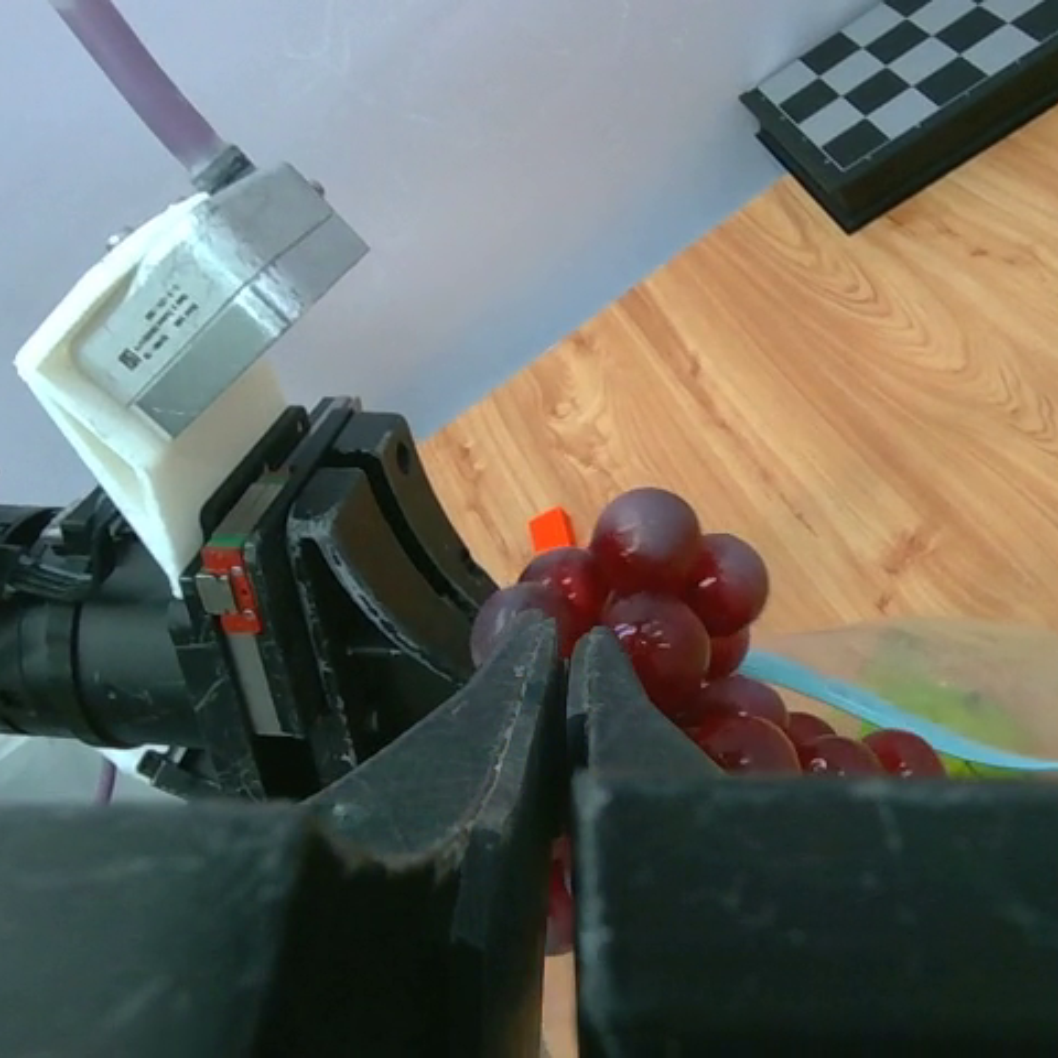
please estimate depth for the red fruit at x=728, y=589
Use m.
0.171 meters
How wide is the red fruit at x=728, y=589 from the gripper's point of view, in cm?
1.5 centimeters
